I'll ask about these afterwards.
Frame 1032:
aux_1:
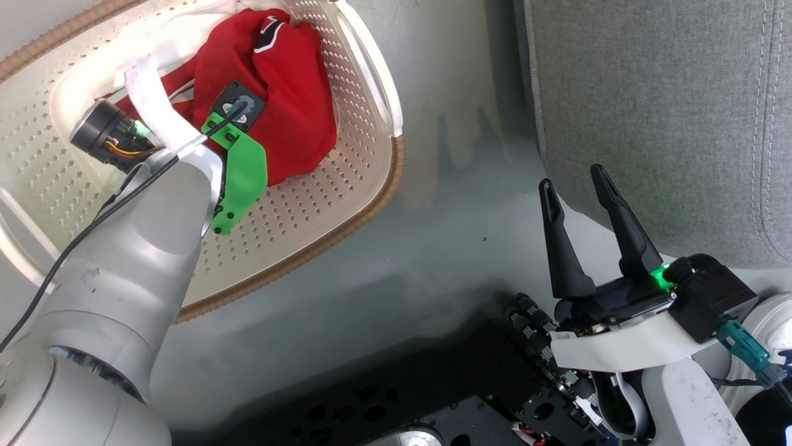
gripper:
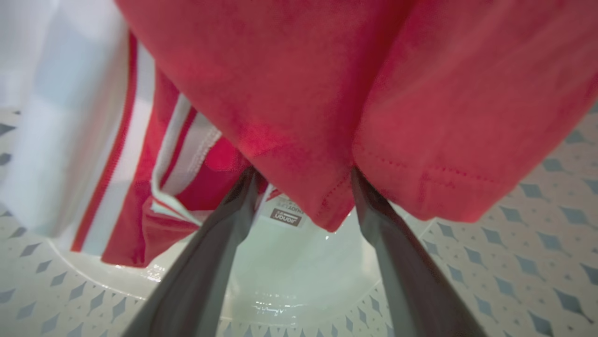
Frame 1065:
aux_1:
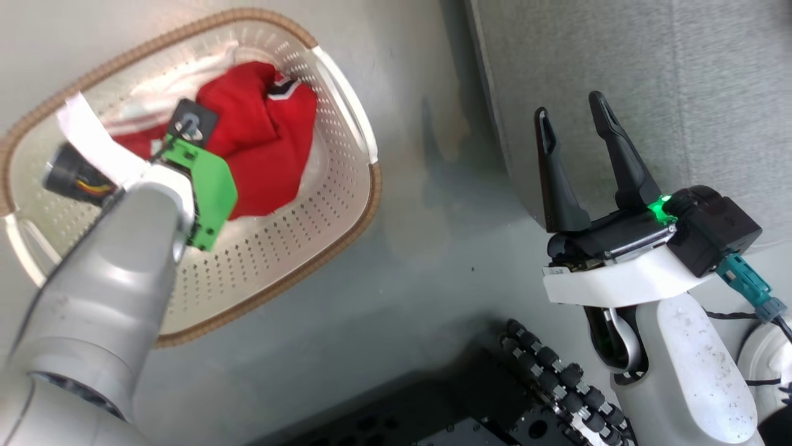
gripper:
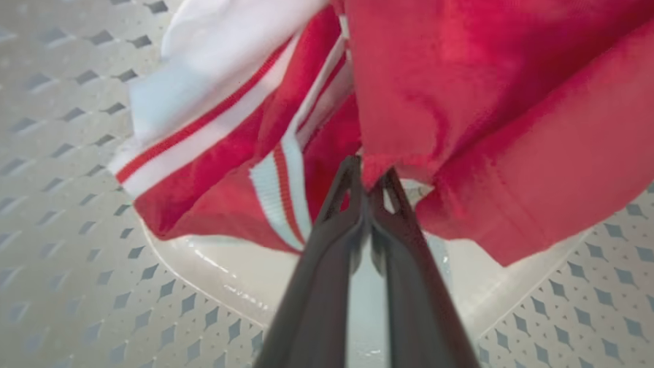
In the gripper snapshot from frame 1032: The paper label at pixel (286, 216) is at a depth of 13.8 cm.
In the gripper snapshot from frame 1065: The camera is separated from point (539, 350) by 17.5 cm.
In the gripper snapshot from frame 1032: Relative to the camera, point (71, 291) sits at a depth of 10.2 cm.
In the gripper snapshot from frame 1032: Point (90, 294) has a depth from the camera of 10.9 cm.
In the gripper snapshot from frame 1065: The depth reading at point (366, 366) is 19.2 cm.
